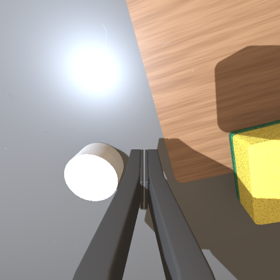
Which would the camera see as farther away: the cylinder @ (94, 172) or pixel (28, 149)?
pixel (28, 149)
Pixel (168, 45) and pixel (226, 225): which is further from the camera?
pixel (226, 225)
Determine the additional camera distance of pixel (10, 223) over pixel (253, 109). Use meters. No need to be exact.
~0.07 meters
